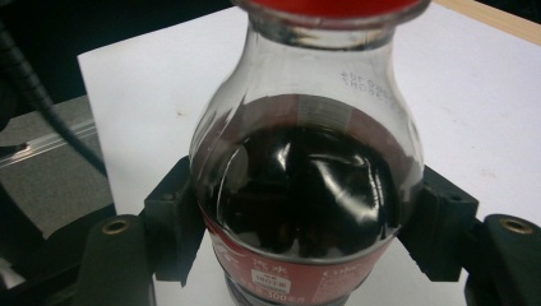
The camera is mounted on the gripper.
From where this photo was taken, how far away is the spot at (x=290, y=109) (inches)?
It's about 2.4 inches away.

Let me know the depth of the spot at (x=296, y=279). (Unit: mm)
Maybe 69 millimetres.

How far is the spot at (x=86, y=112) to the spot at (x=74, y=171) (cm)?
Estimated: 36.4 centimetres.

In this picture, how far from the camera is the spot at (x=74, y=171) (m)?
It's about 1.193 metres away.

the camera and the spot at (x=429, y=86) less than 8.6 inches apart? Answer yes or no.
No.

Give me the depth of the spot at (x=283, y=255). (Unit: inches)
Close to 2.5 inches.

